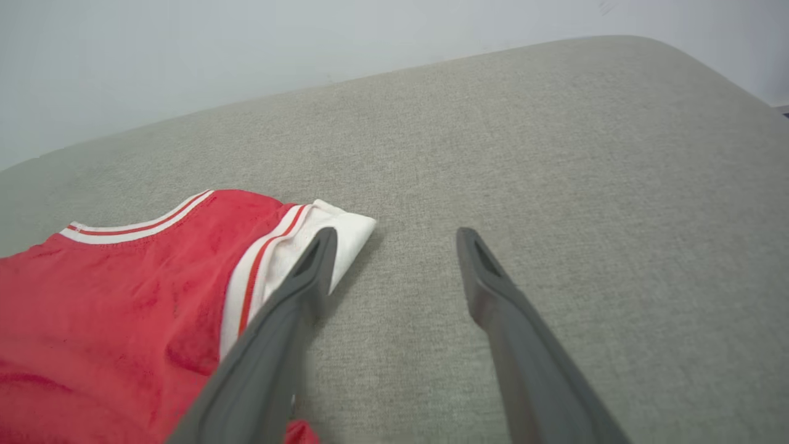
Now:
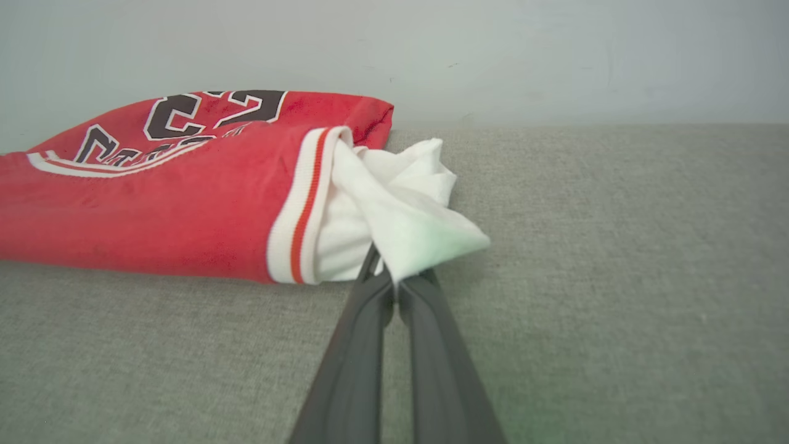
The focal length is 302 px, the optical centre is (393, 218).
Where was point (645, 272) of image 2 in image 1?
[472, 92]
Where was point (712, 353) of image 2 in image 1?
[493, 107]
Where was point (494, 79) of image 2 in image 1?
[426, 47]
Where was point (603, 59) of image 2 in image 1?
[492, 23]
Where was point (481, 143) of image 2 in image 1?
[408, 68]
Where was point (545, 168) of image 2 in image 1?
[438, 70]
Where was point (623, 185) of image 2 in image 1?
[474, 69]
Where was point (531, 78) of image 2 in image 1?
[450, 43]
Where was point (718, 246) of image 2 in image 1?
[511, 80]
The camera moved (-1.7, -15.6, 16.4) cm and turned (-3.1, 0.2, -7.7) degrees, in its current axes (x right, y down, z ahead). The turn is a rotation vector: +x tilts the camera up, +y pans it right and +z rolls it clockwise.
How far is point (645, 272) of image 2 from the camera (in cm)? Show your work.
Same point in image 1: (472, 92)
Lens distortion: too large to triangulate
Depth ~ 13.2 cm
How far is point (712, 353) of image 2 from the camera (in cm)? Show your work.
Same point in image 1: (493, 107)
Lens distortion: too large to triangulate
Depth ~ 10.7 cm
